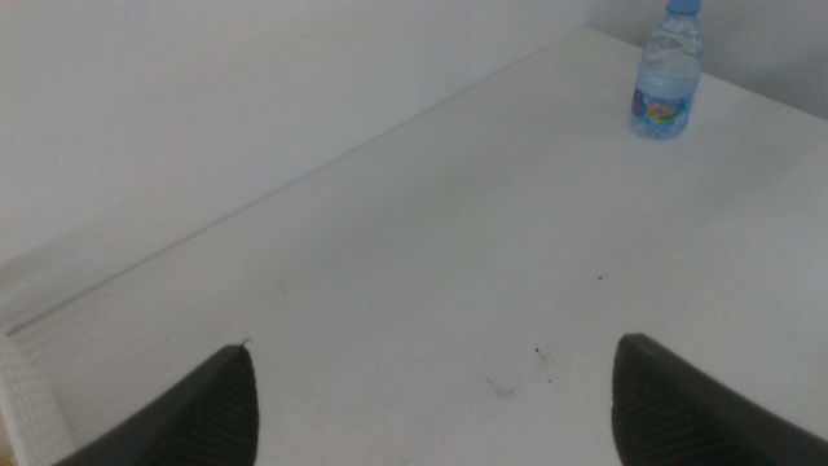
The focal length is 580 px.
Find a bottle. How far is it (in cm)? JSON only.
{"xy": [670, 58], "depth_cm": 60.6}
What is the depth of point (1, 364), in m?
0.411
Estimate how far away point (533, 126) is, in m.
0.722
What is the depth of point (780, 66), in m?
0.813
